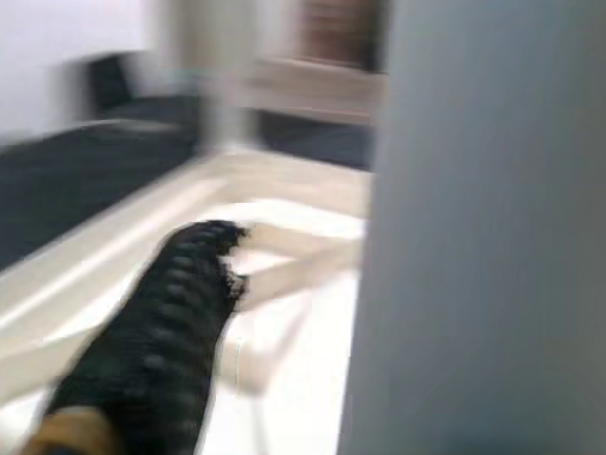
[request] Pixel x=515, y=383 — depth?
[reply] 2.6 inches
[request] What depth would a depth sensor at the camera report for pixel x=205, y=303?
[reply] 3.1 inches
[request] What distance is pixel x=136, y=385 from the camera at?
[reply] 2.6 inches
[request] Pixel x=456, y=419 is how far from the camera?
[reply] 2.7 inches
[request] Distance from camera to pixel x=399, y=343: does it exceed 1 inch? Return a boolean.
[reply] true
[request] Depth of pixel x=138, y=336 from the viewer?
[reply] 2.7 inches
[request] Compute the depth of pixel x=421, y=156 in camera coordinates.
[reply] 2.4 inches
